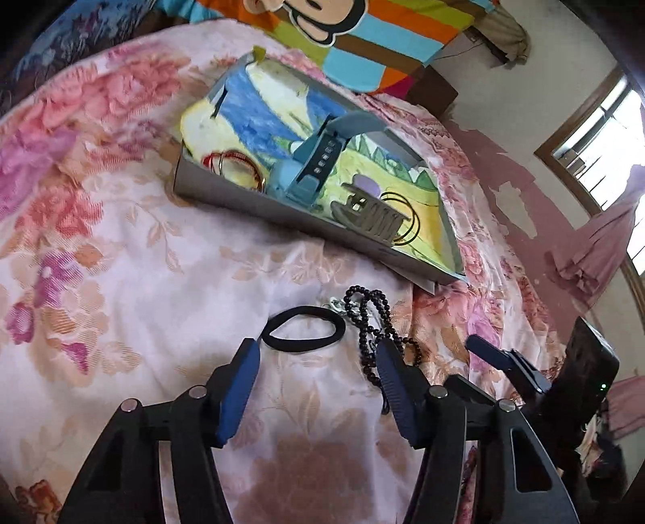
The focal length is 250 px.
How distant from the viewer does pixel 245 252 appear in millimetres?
157

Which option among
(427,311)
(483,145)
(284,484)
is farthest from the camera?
(483,145)

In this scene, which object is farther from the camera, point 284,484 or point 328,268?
point 328,268

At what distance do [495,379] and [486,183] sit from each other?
1.300m

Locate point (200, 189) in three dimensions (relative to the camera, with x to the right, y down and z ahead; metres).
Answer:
(-0.076, -0.059, 0.139)

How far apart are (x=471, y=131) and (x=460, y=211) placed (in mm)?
1270

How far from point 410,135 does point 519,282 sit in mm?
798

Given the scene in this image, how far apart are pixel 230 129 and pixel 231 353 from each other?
17.8 cm

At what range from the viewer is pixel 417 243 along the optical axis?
1.004 ft

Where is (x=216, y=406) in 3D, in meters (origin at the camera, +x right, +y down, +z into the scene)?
(-0.034, 0.041, 0.070)

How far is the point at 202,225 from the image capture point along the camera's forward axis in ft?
0.477

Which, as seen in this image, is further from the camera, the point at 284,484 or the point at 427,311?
the point at 427,311

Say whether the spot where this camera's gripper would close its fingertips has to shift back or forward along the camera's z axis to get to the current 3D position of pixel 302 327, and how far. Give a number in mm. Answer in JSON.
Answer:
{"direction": "forward", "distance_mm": 34}

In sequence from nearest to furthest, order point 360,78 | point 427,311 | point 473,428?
1. point 473,428
2. point 427,311
3. point 360,78

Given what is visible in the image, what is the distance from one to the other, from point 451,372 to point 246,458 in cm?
19.1

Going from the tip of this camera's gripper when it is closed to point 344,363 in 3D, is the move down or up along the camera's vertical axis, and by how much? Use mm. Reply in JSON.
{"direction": "down", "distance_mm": 21}

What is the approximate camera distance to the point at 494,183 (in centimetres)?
106.3

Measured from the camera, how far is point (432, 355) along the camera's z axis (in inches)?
8.18

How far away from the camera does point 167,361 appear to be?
9.8 cm

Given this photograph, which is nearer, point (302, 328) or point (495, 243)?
point (302, 328)

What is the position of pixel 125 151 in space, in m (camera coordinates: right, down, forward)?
(-0.142, -0.095, 0.122)

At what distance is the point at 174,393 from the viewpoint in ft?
0.302

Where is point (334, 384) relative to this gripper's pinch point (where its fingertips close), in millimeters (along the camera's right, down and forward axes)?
(10, 29, 13)

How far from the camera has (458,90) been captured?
1308 millimetres

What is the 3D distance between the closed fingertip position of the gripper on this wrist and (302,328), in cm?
3.6

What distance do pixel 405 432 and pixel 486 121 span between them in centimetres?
189.2

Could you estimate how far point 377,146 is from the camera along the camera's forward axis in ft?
1.157
